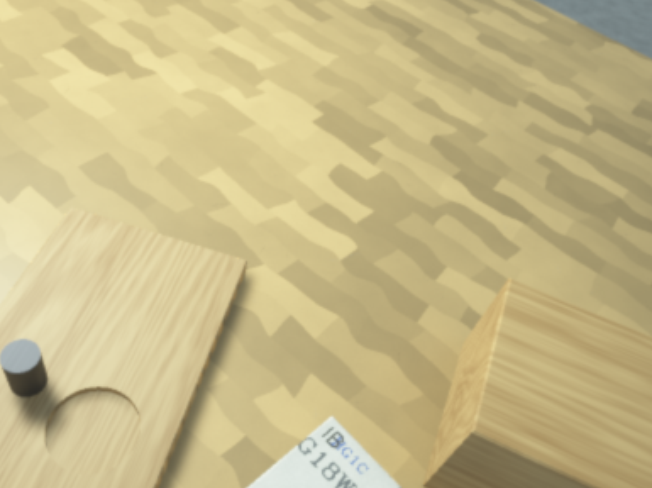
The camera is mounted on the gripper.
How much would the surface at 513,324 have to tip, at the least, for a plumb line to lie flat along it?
90 degrees

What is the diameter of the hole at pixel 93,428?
3 cm

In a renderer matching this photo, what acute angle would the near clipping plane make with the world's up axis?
47 degrees

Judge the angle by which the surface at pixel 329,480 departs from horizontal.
0 degrees

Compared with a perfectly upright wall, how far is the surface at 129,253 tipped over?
90 degrees

